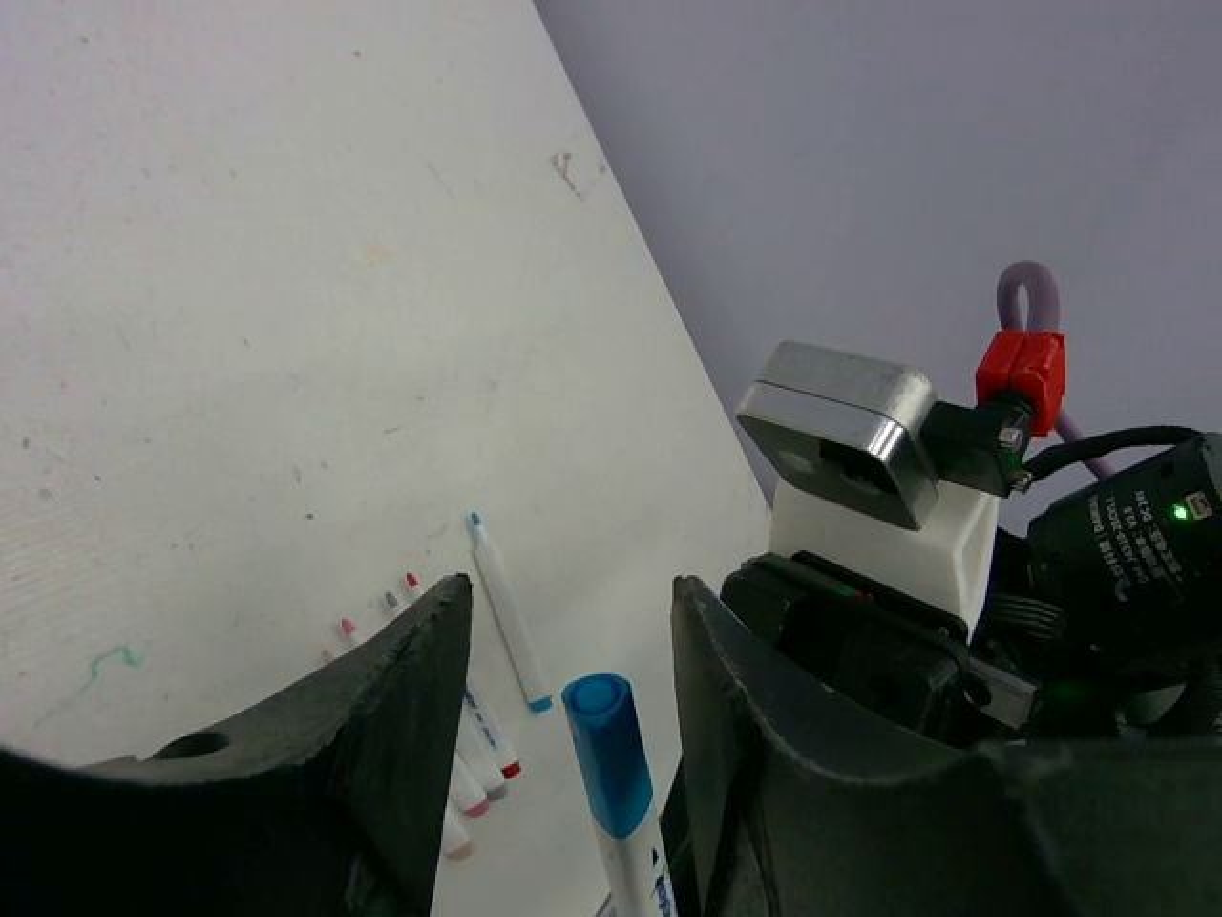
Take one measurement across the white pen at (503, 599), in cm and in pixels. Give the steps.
Actual size: about 11.3 cm
Edges: (472, 513), (543, 710)
Size in the image = sqrt((543 - 472)^2 + (710 - 513)^2) = 209 px
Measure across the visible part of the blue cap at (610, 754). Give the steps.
Actual size: about 1.2 cm
Edges: (579, 763), (642, 747)
Size in the image = sqrt((642 - 579)^2 + (763 - 747)^2) = 65 px
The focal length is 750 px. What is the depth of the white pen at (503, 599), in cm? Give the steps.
Depth = focal length * actual size / size in the image = 750 * 11.3 / 209 = 40.6 cm
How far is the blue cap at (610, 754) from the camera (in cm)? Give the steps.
Depth = focal length * actual size / size in the image = 750 * 1.2 / 65 = 13.8 cm
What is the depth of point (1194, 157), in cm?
54.8
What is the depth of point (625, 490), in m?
0.542
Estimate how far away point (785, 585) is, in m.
0.193
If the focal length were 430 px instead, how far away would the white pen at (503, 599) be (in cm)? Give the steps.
Depth = focal length * actual size / size in the image = 430 * 11.3 / 209 = 23.2 cm
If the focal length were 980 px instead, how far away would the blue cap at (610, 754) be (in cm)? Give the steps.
Depth = focal length * actual size / size in the image = 980 * 1.2 / 65 = 18.1 cm
